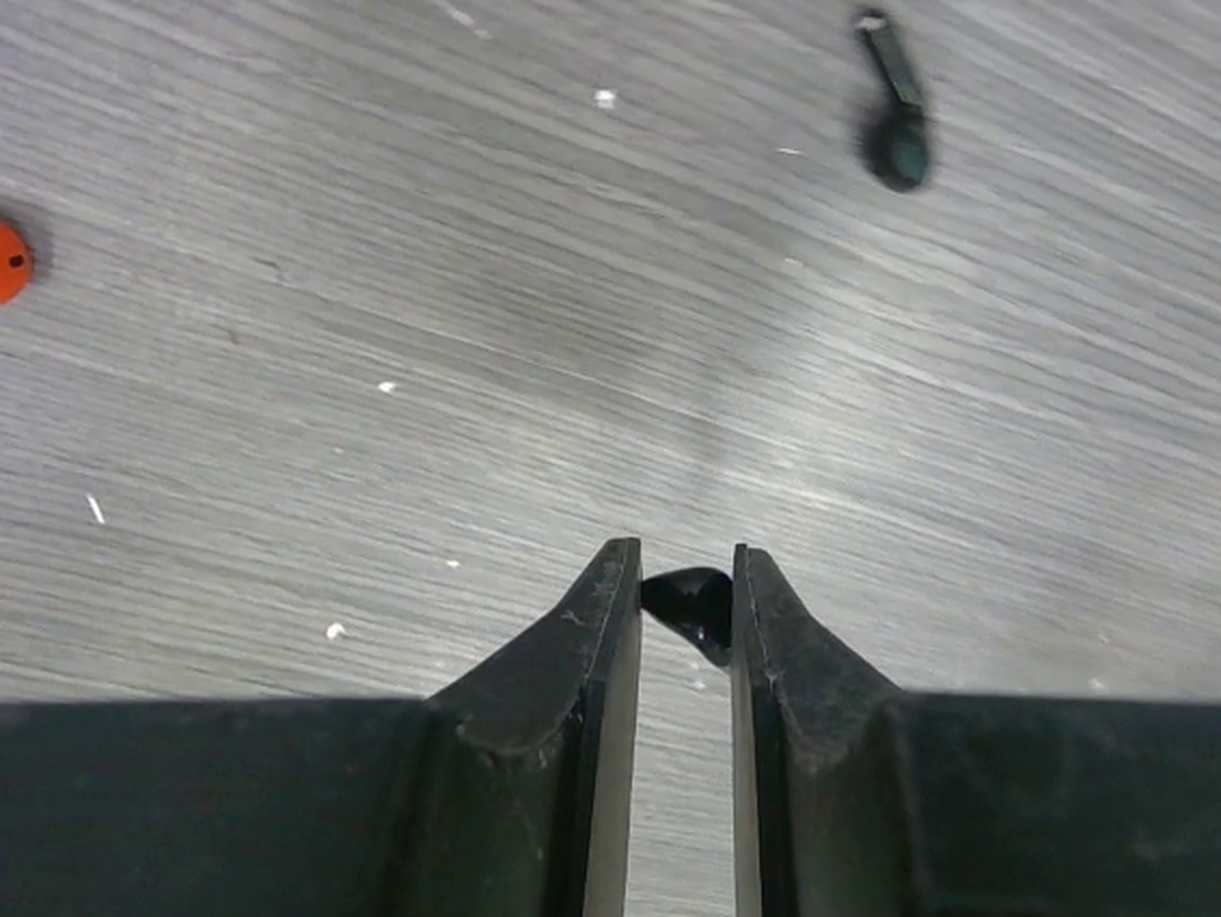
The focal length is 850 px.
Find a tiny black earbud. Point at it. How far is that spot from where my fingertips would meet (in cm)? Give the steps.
Where the fingertips would meet: pixel (678, 562), depth ≈ 14.9 cm
Tiny black earbud: pixel (898, 137), depth ≈ 15.6 cm
Ahead = object depth - fingertip depth = 15.6 - 14.9 = 0.7 cm
Right of the fingertips ≈ 4.1 cm
Down from the fingertips ≈ -7.8 cm
Straight-line distance = √(ahead² + right² + down²) = √(0.7² + 4.1² + (-7.8)²) = 8.8 cm
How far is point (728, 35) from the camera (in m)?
0.154
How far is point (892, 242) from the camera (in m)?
0.175
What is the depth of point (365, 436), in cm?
18.0
